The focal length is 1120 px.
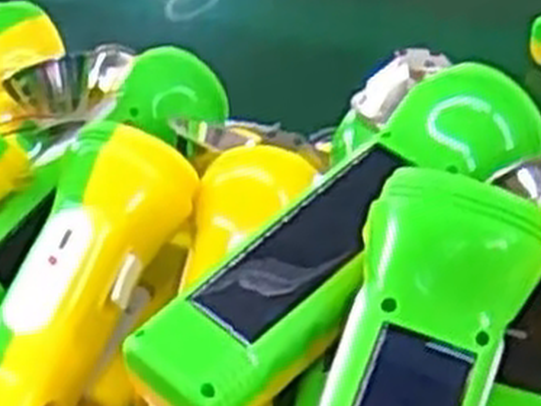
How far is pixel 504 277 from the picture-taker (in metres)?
0.333

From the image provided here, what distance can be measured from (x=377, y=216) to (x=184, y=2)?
0.519 metres

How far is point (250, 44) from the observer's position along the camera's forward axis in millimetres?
1062

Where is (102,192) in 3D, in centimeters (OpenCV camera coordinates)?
(-6.0, -0.4, 39.9)

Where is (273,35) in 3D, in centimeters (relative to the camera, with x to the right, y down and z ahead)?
(0.1, -15.4, 104.7)

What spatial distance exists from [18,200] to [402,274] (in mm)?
165

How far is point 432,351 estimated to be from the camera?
1.079 feet

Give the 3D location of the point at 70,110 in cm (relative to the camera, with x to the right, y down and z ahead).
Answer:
(-8.2, -3.8, 45.7)

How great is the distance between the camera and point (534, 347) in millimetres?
403

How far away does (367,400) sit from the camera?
32.7 cm

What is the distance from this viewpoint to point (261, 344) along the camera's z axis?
13.53 inches

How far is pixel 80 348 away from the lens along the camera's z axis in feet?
1.277

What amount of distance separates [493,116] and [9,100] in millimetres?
201

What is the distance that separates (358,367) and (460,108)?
122 mm

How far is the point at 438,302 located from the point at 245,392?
6.4cm

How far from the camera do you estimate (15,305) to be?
38.7 cm

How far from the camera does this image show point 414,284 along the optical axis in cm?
33.4
